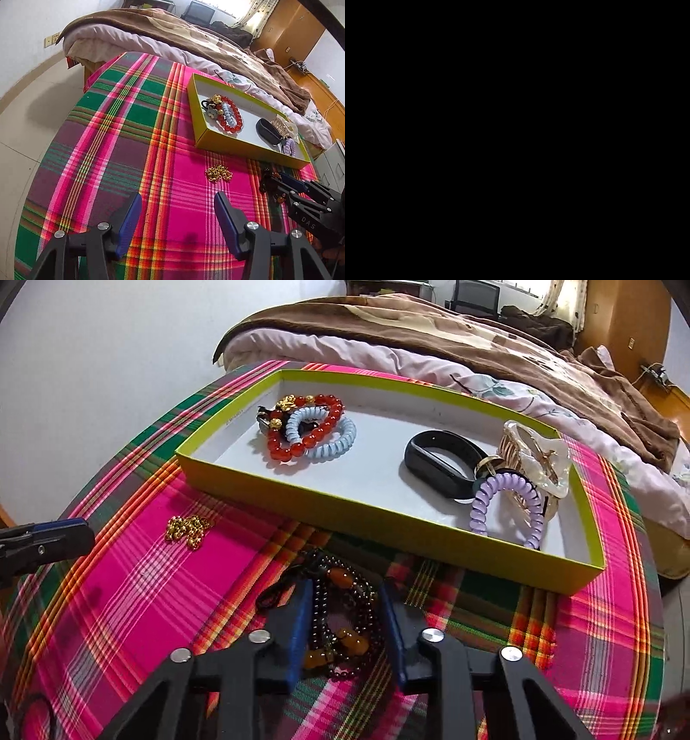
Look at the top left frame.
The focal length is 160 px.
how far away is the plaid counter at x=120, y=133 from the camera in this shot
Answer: 172 millimetres.
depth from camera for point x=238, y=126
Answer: 234 millimetres.
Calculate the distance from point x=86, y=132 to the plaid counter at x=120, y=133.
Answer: 39 millimetres.
